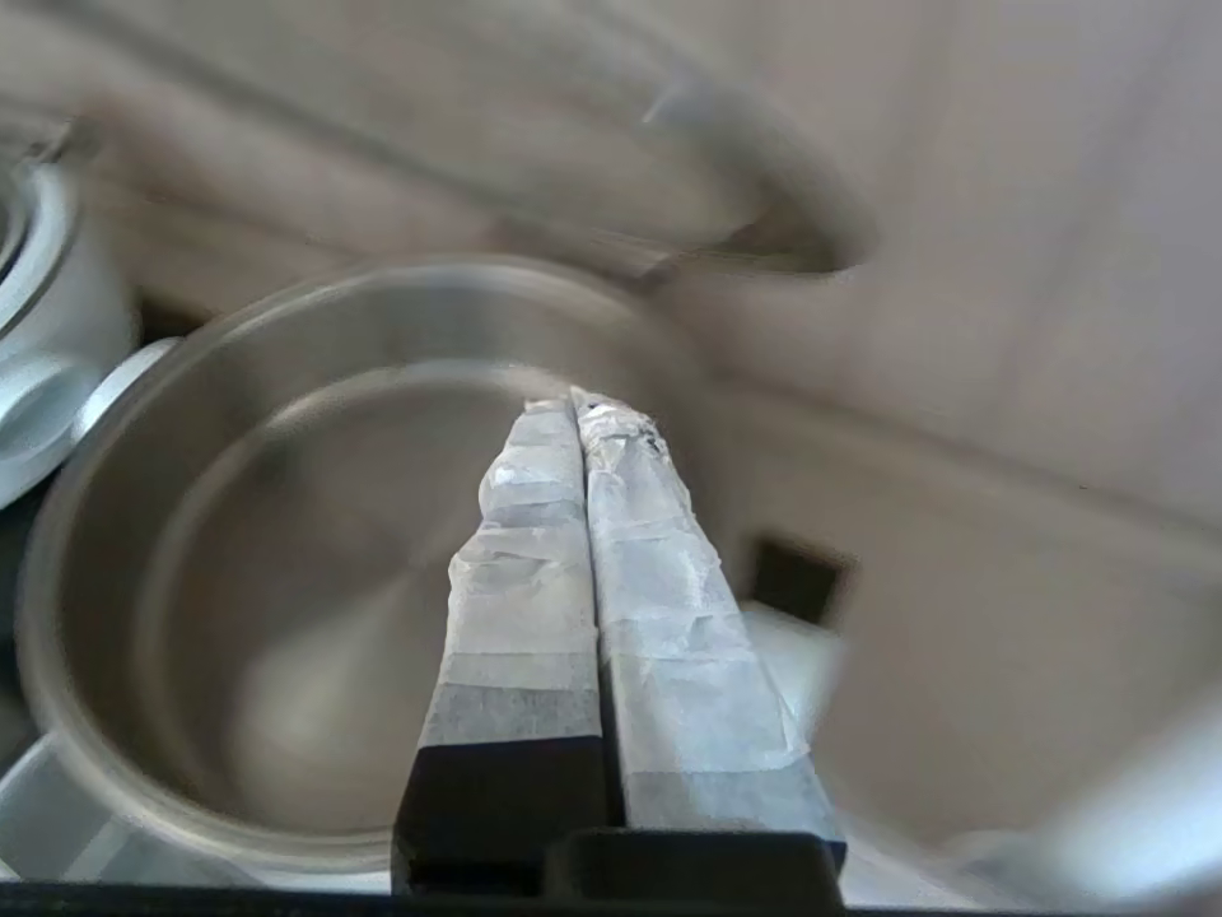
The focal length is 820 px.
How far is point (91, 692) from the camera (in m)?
0.347
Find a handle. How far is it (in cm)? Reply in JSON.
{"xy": [149, 358], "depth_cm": 45.7}
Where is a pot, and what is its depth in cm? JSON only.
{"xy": [257, 517], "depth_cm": 47.4}
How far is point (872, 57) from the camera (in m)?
0.324
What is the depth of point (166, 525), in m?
0.449
